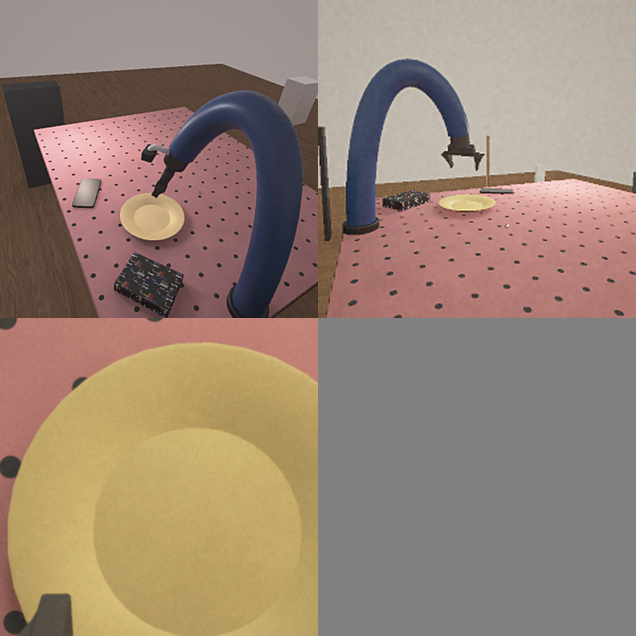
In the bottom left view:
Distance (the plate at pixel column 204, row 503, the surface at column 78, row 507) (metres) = 0.067
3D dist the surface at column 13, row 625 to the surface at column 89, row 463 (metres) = 0.096
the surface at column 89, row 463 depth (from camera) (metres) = 0.229
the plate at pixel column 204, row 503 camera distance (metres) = 0.236
